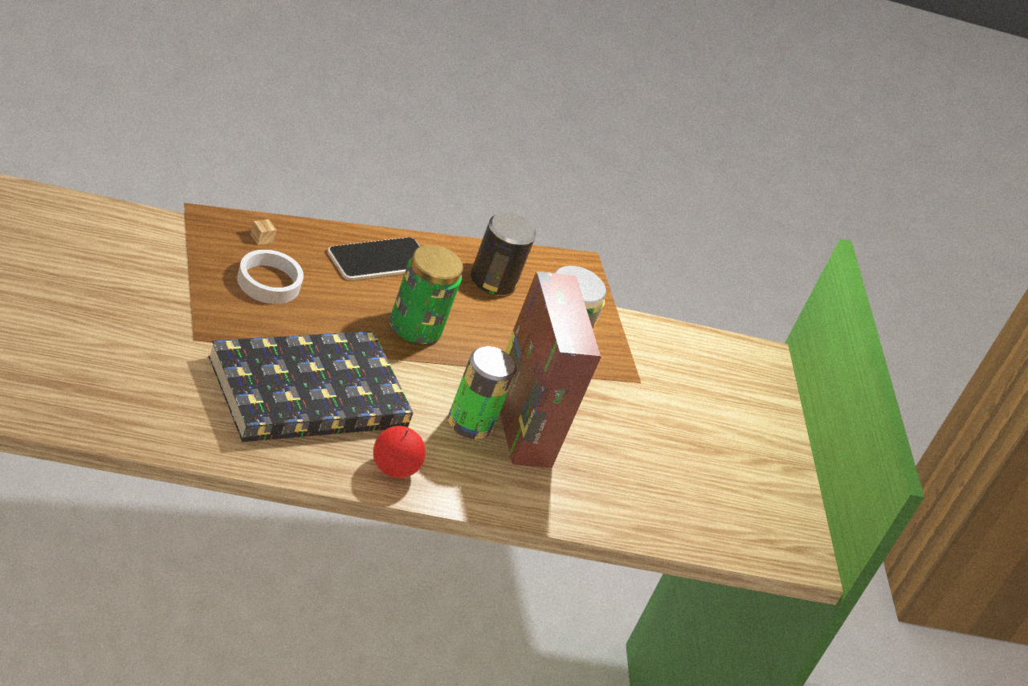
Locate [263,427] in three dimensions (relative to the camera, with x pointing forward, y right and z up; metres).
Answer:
(2.294, -0.326, -0.111)

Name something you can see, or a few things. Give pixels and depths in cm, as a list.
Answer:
- box [548,369]: 232.0 cm
- phone [373,258]: 265.2 cm

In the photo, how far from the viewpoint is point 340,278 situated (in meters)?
2.607

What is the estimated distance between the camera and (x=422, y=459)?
7.583 ft

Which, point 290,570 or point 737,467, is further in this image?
point 290,570

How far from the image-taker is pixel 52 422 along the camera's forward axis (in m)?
2.227

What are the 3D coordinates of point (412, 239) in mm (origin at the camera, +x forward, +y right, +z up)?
(2715, -157, 159)

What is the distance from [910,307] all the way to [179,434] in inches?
103.20

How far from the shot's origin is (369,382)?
241.1cm

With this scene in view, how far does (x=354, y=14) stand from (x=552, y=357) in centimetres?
261.9

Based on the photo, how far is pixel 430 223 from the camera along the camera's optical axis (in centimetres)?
412.3

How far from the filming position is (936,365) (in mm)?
4302

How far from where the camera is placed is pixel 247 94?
4295mm

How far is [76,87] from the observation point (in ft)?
13.489

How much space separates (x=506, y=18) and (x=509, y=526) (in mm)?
2862

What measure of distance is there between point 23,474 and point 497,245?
3.623 feet

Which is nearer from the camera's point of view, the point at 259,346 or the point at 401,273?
the point at 259,346

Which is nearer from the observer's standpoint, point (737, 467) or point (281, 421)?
point (281, 421)
